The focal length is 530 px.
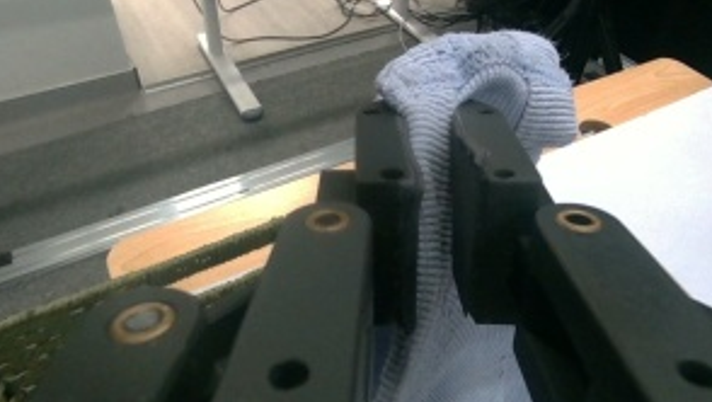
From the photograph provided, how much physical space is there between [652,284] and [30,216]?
1504 millimetres

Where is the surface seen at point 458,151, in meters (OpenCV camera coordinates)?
(0.020, -0.010, 0.100)

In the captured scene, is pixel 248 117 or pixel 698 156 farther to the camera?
pixel 248 117

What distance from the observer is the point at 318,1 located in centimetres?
220.3

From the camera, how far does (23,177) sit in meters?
1.403

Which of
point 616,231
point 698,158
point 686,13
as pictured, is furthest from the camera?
point 686,13

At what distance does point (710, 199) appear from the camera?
20.34 inches

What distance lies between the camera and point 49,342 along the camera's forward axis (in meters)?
0.286

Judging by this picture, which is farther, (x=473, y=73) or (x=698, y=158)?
(x=698, y=158)

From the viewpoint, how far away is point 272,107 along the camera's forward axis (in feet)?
5.490

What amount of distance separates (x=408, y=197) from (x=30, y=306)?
51.20 inches

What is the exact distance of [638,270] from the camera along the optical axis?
0.067 m

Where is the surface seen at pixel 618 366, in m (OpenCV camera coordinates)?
(0.028, 0.018, 0.055)

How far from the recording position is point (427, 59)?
0.117 m

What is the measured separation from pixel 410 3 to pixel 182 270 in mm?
2157

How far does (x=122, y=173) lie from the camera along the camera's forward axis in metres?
1.438

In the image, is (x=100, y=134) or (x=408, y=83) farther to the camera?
(x=100, y=134)

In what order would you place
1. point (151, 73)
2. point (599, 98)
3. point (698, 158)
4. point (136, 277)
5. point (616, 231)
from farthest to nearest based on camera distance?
1. point (151, 73)
2. point (599, 98)
3. point (698, 158)
4. point (136, 277)
5. point (616, 231)

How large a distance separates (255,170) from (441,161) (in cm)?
139.6

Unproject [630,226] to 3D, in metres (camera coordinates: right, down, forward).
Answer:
(0.263, 0.024, 0.487)

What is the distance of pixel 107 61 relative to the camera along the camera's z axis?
157.4 cm

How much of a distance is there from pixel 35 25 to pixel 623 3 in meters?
1.676

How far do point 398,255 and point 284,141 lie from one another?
4.934 feet
